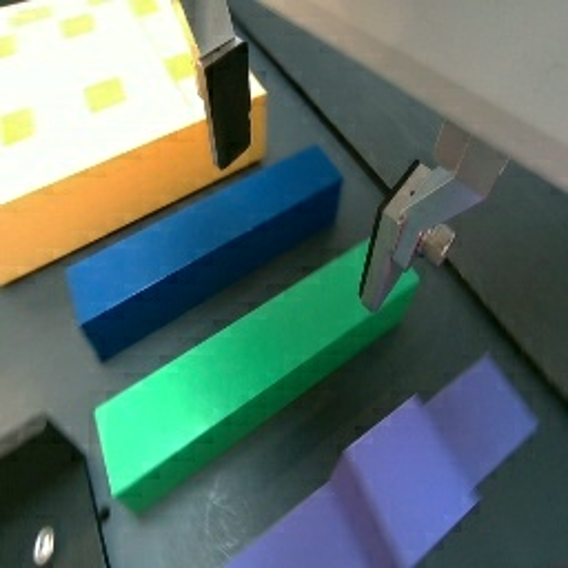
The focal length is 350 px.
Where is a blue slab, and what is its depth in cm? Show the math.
Location: (134, 287)
Opposite edges: (78, 318), (336, 170)
Size in the image = √((336 − 78)² + (318 − 170)²) = 297 px
Real size ≈ 19.6 cm
Depth = focal length × real size ÷ size in the image = 350 × 19.6 ÷ 297 = 23.1 cm
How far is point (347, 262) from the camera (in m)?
0.230
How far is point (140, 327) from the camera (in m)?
0.234
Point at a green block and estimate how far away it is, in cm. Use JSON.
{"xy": [171, 422], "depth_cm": 17.9}
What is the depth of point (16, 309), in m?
0.248
